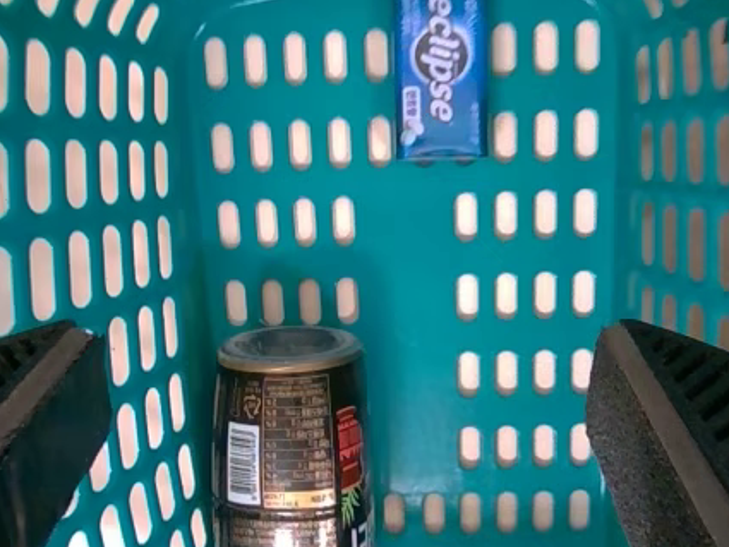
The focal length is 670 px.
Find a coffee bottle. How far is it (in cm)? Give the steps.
Location: (292, 487)
Edges: (213, 517), (369, 511)
Apparent size = √((369 - 213)² + (517 - 511)²) = 156 px
Actual size ≈ 6.4 cm
Distance from the camera = focal length · actual size / apparent size = 670 · 6.4 / 156 = 27.5 cm
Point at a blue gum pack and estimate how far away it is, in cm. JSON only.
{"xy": [441, 62], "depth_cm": 26.9}
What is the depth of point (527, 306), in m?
0.309
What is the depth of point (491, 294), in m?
0.309
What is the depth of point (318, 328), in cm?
30.0
